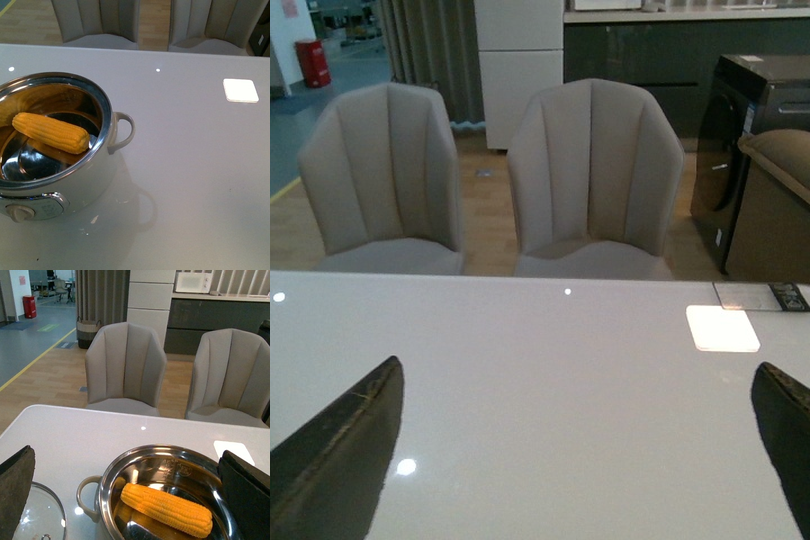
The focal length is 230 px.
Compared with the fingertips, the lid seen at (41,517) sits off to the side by 14 centimetres left.
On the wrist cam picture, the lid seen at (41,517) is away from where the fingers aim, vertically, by 35 centimetres down.
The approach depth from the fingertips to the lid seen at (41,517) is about 21 centimetres.
